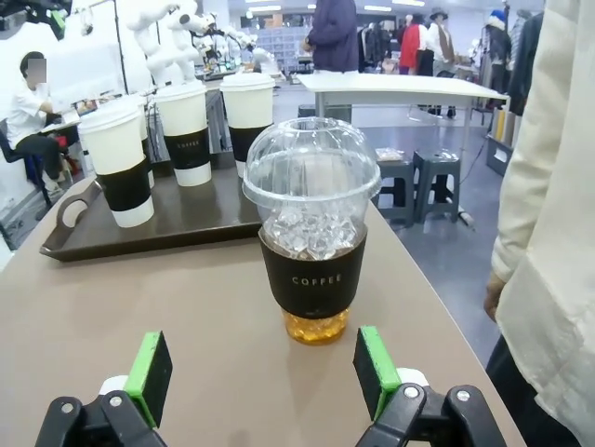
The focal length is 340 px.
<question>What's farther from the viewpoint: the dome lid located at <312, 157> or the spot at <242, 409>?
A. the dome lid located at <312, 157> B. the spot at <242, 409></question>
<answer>B</answer>
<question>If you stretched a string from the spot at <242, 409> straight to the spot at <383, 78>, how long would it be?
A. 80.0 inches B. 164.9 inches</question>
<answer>A</answer>
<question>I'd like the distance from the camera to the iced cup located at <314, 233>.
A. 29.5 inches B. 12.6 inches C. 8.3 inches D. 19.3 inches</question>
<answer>C</answer>
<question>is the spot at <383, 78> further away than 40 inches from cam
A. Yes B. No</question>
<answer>A</answer>
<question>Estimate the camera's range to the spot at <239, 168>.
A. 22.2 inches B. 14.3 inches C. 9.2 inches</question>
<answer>A</answer>
